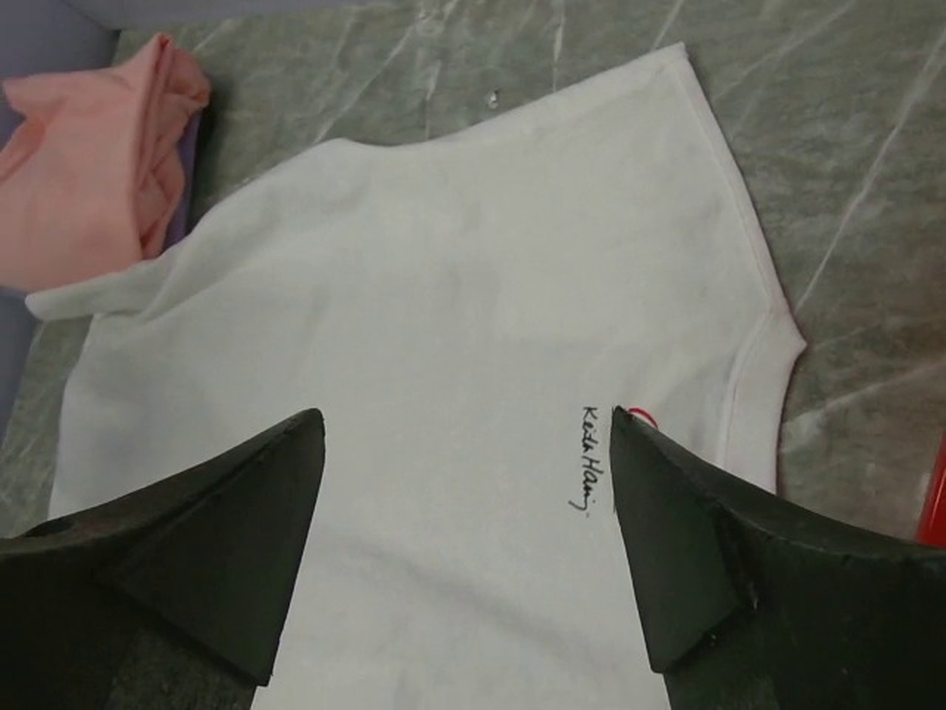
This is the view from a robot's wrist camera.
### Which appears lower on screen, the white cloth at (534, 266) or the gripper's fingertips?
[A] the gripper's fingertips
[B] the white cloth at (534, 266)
A

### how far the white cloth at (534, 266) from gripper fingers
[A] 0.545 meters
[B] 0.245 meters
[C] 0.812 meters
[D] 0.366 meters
B

